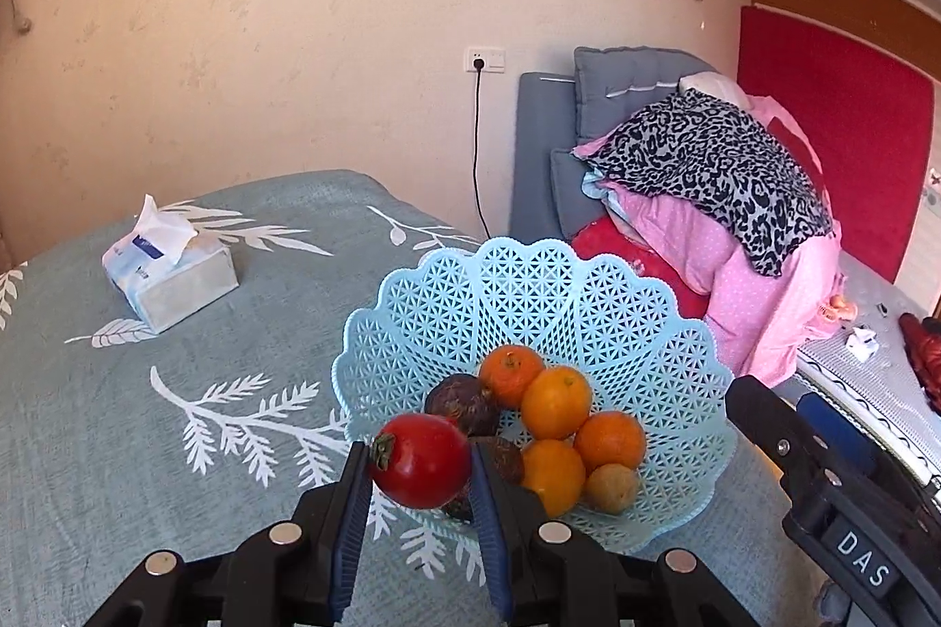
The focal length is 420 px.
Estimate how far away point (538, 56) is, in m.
1.272
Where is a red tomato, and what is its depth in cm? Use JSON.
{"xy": [418, 455], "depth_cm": 11.0}
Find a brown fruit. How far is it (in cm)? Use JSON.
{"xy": [612, 488], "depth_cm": 16.8}
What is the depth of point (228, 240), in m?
0.424
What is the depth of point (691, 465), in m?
0.172
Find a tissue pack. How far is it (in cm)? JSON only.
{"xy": [167, 269], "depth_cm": 28.8}
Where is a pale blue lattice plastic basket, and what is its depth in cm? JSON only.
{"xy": [596, 318], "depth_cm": 27.1}
